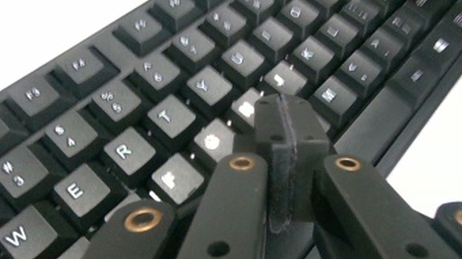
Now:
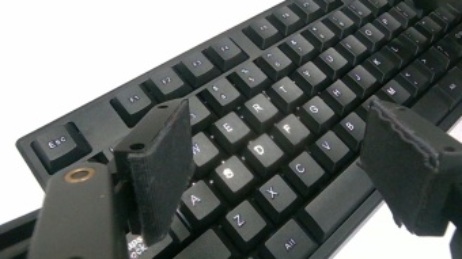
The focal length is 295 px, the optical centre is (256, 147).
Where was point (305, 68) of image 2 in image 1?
[200, 78]
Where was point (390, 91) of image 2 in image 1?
[326, 96]
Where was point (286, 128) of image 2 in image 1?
[167, 178]
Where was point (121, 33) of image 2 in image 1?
out of view
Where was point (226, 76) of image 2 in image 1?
[79, 108]
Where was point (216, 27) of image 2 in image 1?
[95, 30]
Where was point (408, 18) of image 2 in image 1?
out of view
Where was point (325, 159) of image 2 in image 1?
hidden
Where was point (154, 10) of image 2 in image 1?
[5, 15]
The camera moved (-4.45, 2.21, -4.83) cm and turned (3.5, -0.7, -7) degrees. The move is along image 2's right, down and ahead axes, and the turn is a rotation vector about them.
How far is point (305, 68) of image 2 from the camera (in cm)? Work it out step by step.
Match in image 1: (200, 78)
Lens distortion: small
Without the rotation = (200, 78) rotated by (-3.5, 0.7, 7) degrees = (212, 91)
Parallax in x = 212 - 305 = -93 px
Pixels from centre = 212 - 256 = -44 px
Depth = (focal length * move right - pixels from centre * move ahead) / parallax = (295 * (-4.45) - (-44) * (-4.83)) / (-93) = (-1312.75 - 212.52) / (-93) = -1525.27 / (-93) = 16.4 cm
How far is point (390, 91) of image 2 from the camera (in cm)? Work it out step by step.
Match in image 1: (326, 96)
Lens distortion: small
Without the rotation = (326, 96) rotated by (-3.5, 0.7, 7) degrees = (334, 123)
Parallax in x = 334 - 390 = -56 px
Pixels from centre = 334 - 256 = 78 px
Depth = (focal length * move right - pixels from centre * move ahead) / parallax = (295 * (-4.45) - 78 * (-4.83)) / (-56) = (-1312.75 - (-376.74)) / (-56) = -936.01 / (-56) = 16.7 cm
